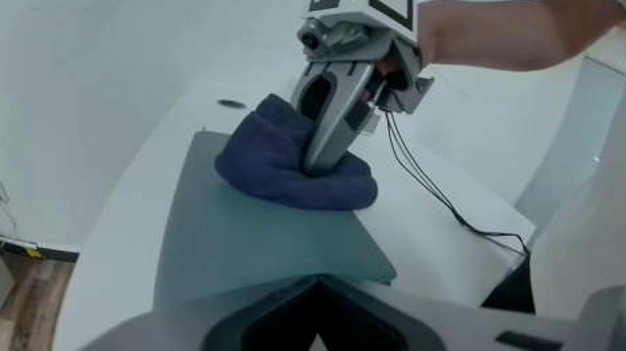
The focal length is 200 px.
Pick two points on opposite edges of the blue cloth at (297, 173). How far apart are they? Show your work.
True size ≈ 11.5 cm
Opposite edges: (237, 127), (345, 209)
Size in the image = √((345 − 237)² + (209 − 127)²) = 136 px
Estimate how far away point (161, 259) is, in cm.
10.3
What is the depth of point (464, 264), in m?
0.20
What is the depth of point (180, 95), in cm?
45.2
